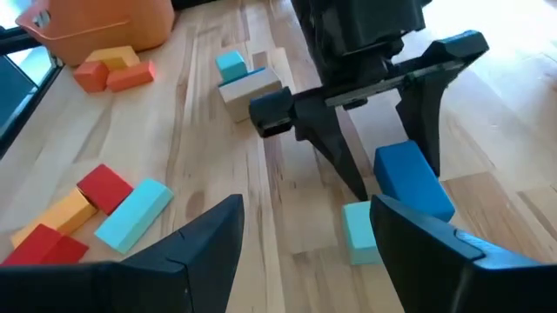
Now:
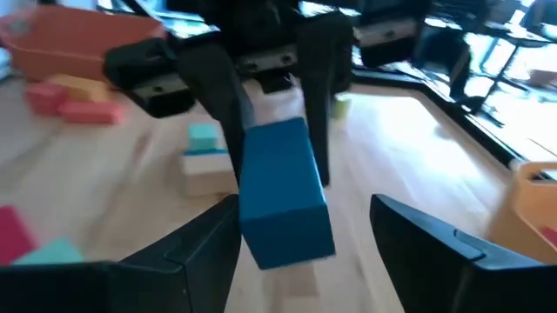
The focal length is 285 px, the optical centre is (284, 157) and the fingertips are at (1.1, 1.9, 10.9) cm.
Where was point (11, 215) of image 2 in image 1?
[106, 169]
